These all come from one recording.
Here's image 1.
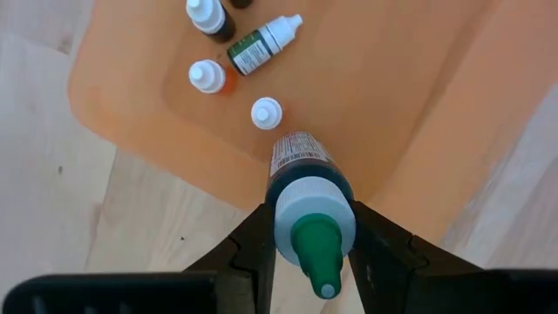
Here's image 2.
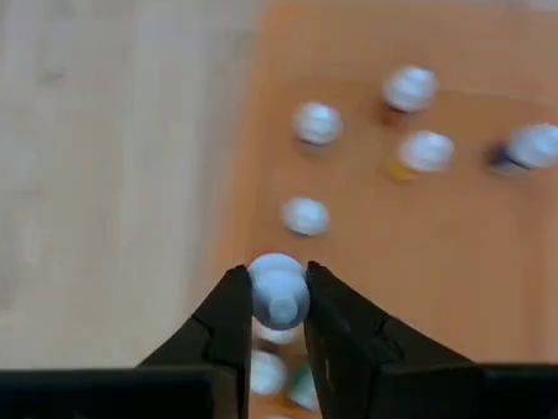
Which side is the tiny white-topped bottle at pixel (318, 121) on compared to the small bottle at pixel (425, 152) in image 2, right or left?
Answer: Left.
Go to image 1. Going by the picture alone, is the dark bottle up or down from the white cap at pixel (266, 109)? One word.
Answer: Up.
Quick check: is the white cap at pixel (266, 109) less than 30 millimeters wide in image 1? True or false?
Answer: True.
